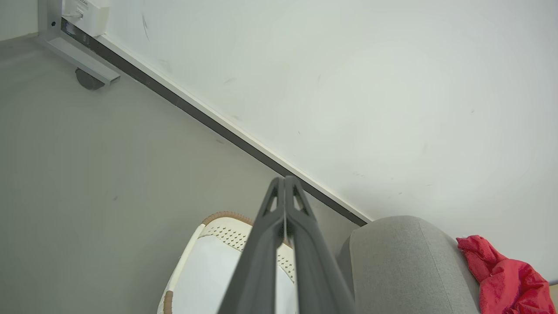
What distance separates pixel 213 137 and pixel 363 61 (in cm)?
53.8

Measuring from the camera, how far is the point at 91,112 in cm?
54.2

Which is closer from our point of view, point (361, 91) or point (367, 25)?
point (367, 25)

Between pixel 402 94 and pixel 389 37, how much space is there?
16.5cm

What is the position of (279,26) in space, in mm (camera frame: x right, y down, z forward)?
(2, -367, 552)

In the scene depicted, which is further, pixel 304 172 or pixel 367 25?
pixel 304 172

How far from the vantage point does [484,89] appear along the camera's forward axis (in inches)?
22.65

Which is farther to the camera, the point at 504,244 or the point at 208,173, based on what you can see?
the point at 504,244

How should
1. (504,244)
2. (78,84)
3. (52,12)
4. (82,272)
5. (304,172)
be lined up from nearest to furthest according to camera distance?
(82,272) → (52,12) → (78,84) → (304,172) → (504,244)

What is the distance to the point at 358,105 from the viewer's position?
25.88 inches

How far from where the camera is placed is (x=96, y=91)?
58.0 centimetres

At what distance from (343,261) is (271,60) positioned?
66.9cm

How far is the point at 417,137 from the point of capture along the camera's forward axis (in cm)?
69.8

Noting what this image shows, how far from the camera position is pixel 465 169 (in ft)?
2.448

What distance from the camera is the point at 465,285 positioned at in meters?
0.480

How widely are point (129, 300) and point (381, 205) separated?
0.910m

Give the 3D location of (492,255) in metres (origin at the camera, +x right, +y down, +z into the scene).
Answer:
(0.536, 0.225, 0.505)

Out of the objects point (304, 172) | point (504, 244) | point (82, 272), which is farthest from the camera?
point (504, 244)

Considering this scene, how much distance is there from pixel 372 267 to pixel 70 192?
0.755m

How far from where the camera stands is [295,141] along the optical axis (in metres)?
0.772

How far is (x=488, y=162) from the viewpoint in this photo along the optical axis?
71.4 centimetres

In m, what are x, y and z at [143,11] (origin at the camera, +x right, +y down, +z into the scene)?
(-0.374, -0.429, 0.565)

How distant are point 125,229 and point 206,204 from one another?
0.657 ft
